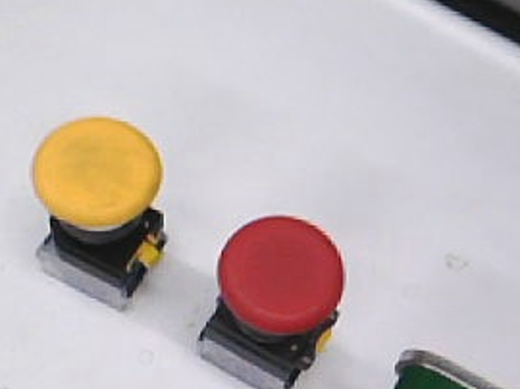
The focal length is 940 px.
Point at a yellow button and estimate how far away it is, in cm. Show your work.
Location: (95, 164)
Edge pixels: (33, 173), (160, 173)
Size in the image = 160 - 33 = 127 px
Physical size ≈ 3.7 cm
Distance from the camera = focal length · physical size / size in the image = 940 · 3.7 / 127 = 27.4 cm
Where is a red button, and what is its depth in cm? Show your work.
Location: (280, 266)
Edge pixels: (218, 275), (343, 275)
Size in the image = 343 - 218 = 125 px
Physical size ≈ 3.7 cm
Distance from the camera = focal length · physical size / size in the image = 940 · 3.7 / 125 = 27.8 cm
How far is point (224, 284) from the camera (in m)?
0.275
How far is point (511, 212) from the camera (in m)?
0.389
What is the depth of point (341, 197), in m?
0.379
